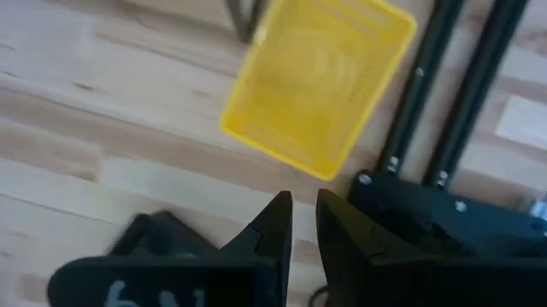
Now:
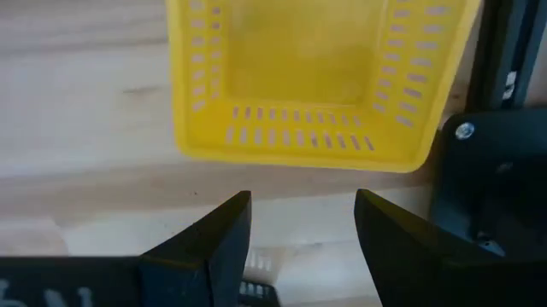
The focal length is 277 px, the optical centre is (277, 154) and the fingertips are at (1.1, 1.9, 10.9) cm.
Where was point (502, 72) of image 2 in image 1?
[389, 155]
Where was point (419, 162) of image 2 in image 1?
[329, 177]
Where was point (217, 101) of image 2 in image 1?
[243, 116]
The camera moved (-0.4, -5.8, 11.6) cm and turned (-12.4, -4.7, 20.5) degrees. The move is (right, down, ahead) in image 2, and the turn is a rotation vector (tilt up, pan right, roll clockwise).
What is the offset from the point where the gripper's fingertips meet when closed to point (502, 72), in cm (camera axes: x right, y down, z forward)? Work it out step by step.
In image 1: (389, 155)
Lens distortion: small
With the camera's turn undone = (389, 155) rotated by (12.4, 4.7, -20.5) degrees = (403, 47)
Disparity in x = 403 − 502 = -99 px
Pixels from centre = 403 − 277 = 126 px
Depth = (focal length × move right − pixels from centre × move ahead) / disparity = (277 × (-0.4) − 126 × 11.6) / (-99) = (-110.8 − 1461.6) / (-99) = -1572.4 / (-99) = 15.9 cm
Right of the camera ≈ 13.1 cm
Down from the camera ≈ -4.8 cm
Offset = (right, down, depth) − fingertips = (13.1, -4.8, 15.9) − (1.1, 1.9, 10.9) = (12.0, -6.7, 5.0) cm
Between the fingers? no
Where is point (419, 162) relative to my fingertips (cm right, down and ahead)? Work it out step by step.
In image 1: (329, 177)
Lens distortion: small
With the camera's turn undone = (329, 177) rotated by (12.4, 4.7, -20.5) degrees = (347, 93)
Disparity in x = 347 − 419 = -72 px
Pixels from centre = 347 − 277 = 70 px
Depth = (focal length × move right − pixels from centre × move ahead) / disparity = (277 × (-0.4) − 70 × 11.6) / (-72) = (-110.8 − 812) / (-72) = -922.8 / (-72) = 12.8 cm
Right of the camera = (x − centre x) × depth / focal length = (419 − 277) × 12.8 / 277 = 6.6 cm
Down from the camera = (y − centre y) × depth / focal length = (162 − 154) × 12.8 / 277 = 0.4 cm
Offset = (right, down, depth) − fingertips = (6.6, 0.4, 12.8) − (1.1, 1.9, 10.9) = (5.5, -1.5, 1.9) cm
Between the fingers? no
